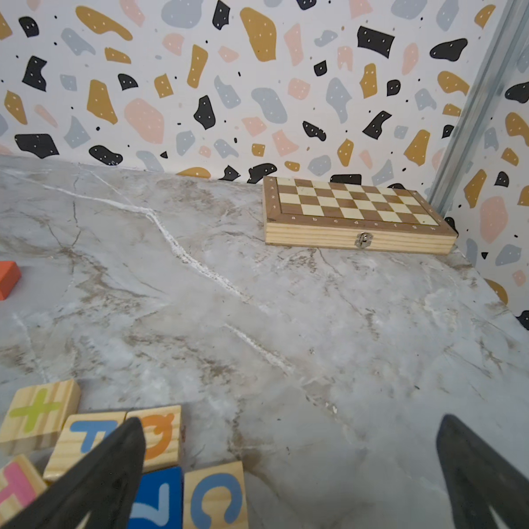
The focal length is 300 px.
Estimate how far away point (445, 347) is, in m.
0.26
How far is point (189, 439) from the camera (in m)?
0.18
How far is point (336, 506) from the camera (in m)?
0.16
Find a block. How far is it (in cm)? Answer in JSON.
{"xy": [41, 408], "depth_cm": 16.5}
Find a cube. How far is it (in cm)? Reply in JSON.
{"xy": [214, 487], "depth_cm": 14.9}
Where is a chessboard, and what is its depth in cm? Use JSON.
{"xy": [317, 214], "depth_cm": 35.5}
